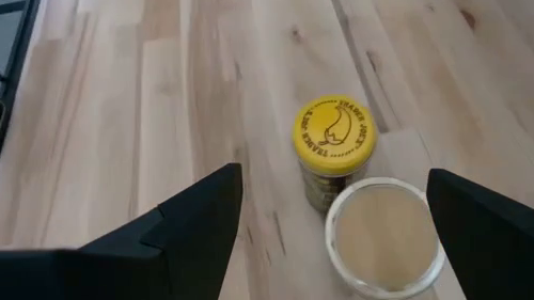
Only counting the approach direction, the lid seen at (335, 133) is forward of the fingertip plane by 8cm.
